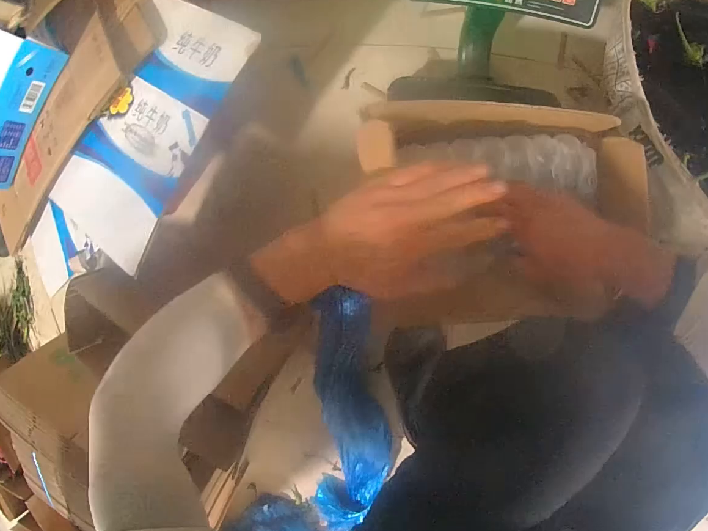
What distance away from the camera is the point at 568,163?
0.332 metres

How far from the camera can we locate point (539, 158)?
1.103 ft

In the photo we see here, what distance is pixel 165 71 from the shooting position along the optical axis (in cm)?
43.4

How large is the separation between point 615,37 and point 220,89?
635 mm

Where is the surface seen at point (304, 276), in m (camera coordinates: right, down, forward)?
(-0.043, 0.010, 0.327)

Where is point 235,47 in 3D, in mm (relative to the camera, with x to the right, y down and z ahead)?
(-170, -282, 421)

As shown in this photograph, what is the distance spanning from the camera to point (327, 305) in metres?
0.660

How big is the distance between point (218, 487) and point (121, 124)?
638 mm

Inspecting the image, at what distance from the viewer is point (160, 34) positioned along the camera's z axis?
424mm

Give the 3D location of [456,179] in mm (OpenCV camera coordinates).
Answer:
(82, -71, 296)

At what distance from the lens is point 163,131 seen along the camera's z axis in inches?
17.39

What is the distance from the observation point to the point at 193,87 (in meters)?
0.432

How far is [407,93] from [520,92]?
0.633 ft

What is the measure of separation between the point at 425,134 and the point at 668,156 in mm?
372

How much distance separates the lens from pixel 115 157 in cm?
46.0

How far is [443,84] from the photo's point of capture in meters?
0.573
